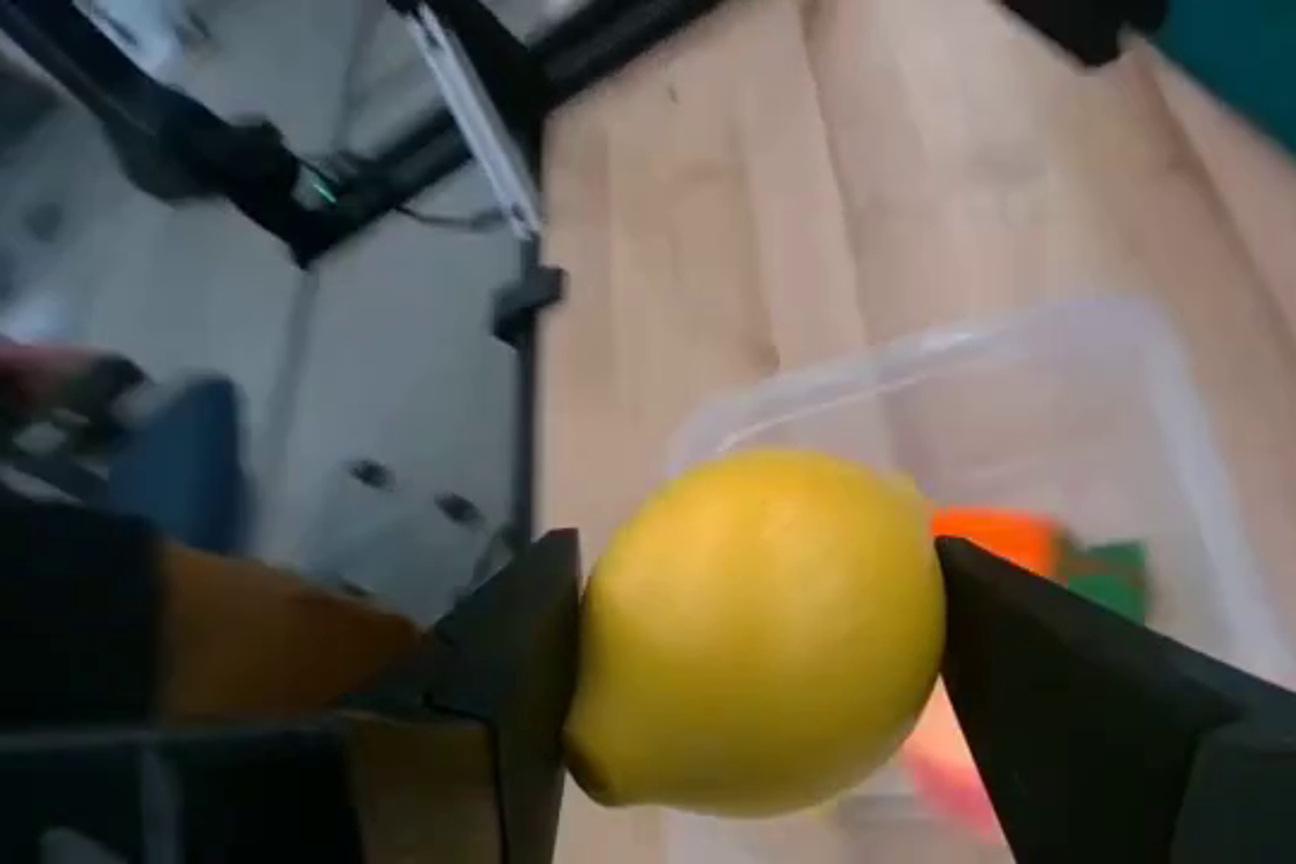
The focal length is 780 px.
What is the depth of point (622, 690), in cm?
8.7
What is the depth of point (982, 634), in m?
0.091
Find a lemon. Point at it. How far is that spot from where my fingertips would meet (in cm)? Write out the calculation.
Where the fingertips would meet: at (751, 573), depth ~ 10.9 cm
Lemon: at (762, 627), depth ~ 8.6 cm
Forward = object depth - fingertip depth = 8.6 - 10.9 = -2.3 cm
Right of the fingertips ~ -0.1 cm
Down from the fingertips ~ 0.2 cm
Straight-line distance = sqrt(forward**2 + right**2 + down**2) = sqrt((-2.3)**2 + (-0.1)**2 + 0.2**2) = 2.3 cm
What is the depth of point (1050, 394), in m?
0.293
